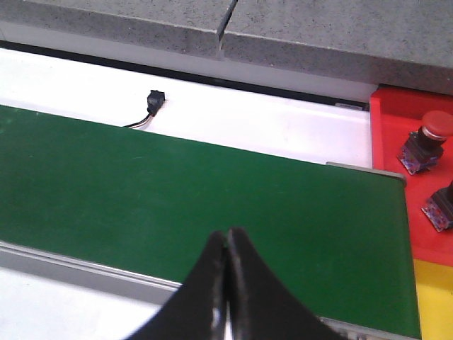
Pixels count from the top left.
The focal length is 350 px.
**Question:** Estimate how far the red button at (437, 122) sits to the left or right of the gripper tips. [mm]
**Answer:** 229 mm right

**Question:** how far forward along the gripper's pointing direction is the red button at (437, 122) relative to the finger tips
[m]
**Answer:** about 0.280 m

